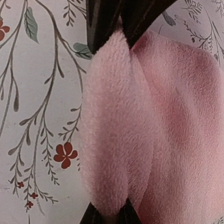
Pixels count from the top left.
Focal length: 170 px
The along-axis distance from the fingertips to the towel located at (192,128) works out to 0.041 m.
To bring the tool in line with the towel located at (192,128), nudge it right.
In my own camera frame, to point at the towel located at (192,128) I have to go up.
